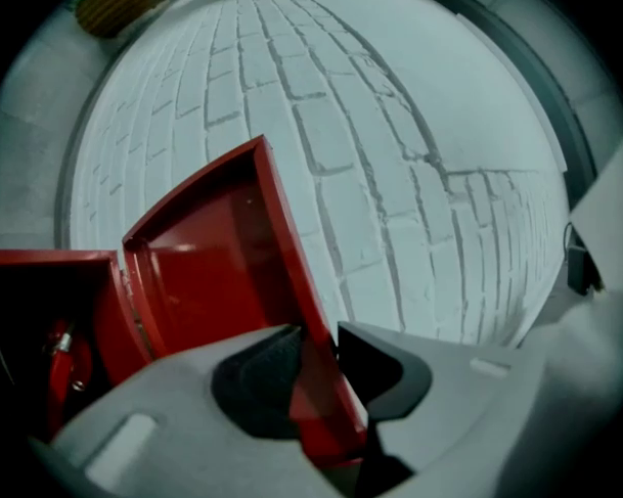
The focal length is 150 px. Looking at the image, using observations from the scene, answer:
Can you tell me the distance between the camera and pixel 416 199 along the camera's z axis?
0.130 meters

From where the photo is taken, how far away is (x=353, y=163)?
0.415 feet

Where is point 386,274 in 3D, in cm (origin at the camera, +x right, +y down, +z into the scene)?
(6.8, 2.3, 13.2)

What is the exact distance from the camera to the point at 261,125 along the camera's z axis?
0.392 ft

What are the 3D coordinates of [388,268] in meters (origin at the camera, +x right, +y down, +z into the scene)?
(0.070, 0.018, 0.132)

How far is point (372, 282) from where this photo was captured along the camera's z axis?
132mm

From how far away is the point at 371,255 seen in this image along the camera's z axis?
0.430 ft

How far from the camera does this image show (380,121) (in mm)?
124

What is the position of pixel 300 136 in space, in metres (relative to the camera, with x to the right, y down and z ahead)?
(-0.010, -0.104, 0.124)

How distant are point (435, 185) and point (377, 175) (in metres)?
0.069

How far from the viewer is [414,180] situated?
0.129 m

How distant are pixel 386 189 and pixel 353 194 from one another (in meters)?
0.032

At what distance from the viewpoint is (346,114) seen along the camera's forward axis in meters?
0.121

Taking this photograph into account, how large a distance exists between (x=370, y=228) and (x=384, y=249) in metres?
0.022

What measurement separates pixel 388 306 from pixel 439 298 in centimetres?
6.3

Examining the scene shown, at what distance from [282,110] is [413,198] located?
152mm

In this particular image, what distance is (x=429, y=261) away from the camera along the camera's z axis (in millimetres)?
133

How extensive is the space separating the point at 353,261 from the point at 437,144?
17.3 centimetres
